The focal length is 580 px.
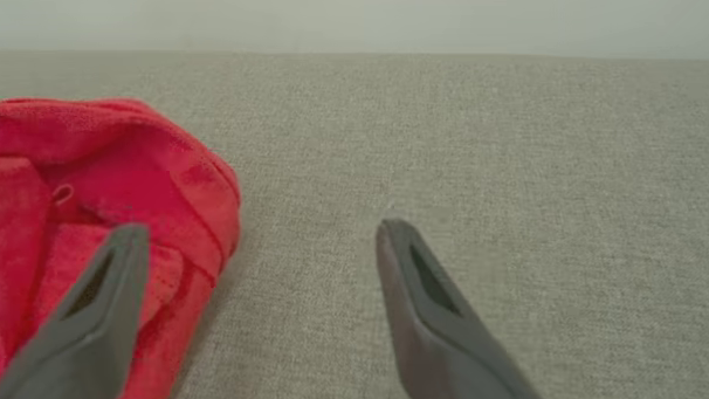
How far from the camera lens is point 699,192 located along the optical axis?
0.227 m

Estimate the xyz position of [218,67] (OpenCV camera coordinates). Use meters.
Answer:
(-0.083, -0.082, 0.346)

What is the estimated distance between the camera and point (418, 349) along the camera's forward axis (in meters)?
0.087

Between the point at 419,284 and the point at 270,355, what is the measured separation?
9.3cm

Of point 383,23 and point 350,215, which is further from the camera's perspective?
point 383,23

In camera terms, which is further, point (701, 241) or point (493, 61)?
point (493, 61)

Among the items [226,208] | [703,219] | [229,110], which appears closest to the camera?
[226,208]

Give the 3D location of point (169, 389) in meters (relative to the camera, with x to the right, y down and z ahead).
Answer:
(-0.055, 0.056, 0.161)

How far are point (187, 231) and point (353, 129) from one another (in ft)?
0.375

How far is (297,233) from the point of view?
0.705 ft

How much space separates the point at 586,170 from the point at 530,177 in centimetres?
2.3

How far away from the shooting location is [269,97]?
0.304 metres

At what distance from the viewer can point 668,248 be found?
8.03 inches

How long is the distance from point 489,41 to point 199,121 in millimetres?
284

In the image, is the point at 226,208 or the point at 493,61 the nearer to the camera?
the point at 226,208

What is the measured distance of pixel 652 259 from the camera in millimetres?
201

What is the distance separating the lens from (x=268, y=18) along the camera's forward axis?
49.1 centimetres

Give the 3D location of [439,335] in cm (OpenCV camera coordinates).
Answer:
(1.3, 2.0, 8.6)

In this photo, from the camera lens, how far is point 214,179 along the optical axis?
19.3 centimetres

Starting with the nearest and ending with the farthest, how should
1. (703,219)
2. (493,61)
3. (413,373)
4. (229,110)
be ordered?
1. (413,373)
2. (703,219)
3. (229,110)
4. (493,61)

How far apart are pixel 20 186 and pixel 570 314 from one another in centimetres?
17.5

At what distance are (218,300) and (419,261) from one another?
0.110 meters

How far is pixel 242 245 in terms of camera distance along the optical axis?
0.211 metres
